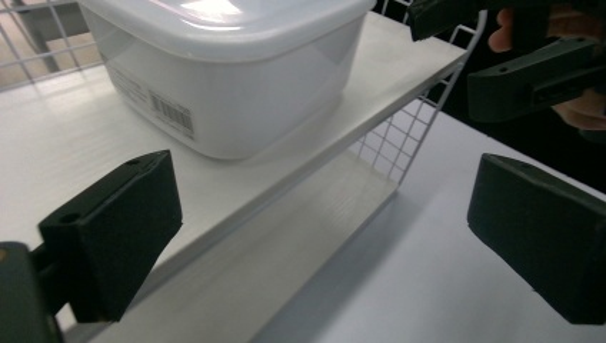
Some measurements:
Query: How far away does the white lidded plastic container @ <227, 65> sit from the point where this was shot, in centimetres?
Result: 10.9 centimeters
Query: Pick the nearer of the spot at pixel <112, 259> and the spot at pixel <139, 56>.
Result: the spot at pixel <112, 259>
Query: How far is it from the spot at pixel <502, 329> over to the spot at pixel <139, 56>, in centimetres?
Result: 38.6 centimeters
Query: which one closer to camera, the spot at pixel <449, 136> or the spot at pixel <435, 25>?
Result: the spot at pixel <435, 25>
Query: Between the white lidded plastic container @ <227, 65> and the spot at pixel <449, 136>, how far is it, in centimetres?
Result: 48.6 centimeters
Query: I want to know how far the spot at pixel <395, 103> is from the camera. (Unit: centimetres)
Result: 20.3 centimeters
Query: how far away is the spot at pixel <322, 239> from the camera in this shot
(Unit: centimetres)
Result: 33.9 centimeters
